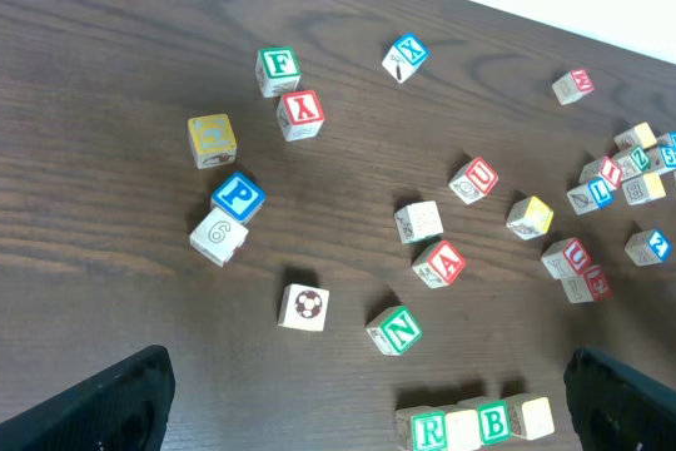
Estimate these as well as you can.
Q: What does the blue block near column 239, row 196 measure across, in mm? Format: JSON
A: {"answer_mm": 30}
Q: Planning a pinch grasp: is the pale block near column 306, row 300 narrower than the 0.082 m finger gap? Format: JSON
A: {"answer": true}
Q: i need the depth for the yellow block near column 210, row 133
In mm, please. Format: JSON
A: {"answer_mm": 311}
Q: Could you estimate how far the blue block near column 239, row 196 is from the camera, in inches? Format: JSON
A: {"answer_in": 12.1}
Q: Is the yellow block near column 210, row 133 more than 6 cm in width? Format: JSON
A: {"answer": false}
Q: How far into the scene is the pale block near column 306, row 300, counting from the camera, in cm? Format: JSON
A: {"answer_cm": 30.5}
